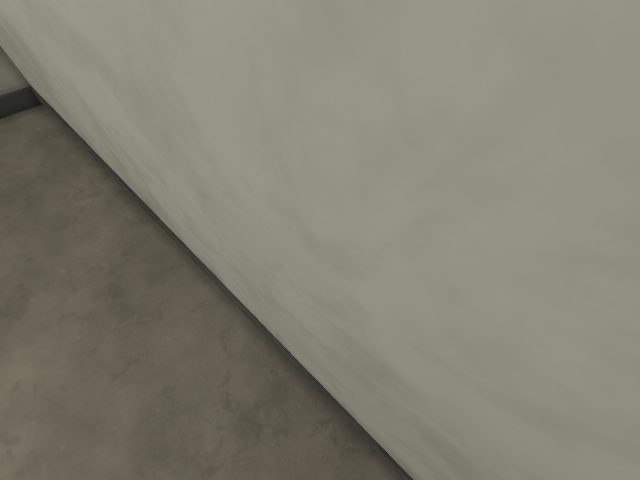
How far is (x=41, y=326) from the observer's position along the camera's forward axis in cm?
88.4

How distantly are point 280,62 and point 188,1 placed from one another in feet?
0.290

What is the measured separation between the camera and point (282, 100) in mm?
188

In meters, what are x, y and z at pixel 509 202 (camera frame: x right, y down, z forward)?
(0.087, -0.017, 0.128)

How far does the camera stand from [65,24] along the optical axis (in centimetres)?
39.4

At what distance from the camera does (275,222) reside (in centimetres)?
32.6

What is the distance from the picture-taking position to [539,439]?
234 mm

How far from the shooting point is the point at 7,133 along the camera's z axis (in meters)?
1.161

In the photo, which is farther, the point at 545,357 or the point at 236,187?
the point at 236,187

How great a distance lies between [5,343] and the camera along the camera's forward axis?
33.38 inches

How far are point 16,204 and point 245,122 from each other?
1.332 m

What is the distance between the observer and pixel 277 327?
775 mm

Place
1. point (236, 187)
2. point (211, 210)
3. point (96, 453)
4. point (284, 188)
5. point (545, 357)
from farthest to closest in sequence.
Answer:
point (96, 453) → point (211, 210) → point (236, 187) → point (284, 188) → point (545, 357)

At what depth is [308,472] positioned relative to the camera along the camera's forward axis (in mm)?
845

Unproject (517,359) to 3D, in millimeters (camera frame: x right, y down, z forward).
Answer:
(134, 81, 190)

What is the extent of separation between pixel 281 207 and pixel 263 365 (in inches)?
32.29

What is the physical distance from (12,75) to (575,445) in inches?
74.38

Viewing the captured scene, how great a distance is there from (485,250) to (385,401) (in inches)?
17.17

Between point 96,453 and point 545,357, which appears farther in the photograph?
point 96,453

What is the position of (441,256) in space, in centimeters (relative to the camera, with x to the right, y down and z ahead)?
(7.7, 1.1, 17.9)

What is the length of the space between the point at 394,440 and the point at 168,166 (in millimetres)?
757

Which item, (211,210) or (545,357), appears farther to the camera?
(211,210)

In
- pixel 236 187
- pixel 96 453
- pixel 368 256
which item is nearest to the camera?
pixel 368 256
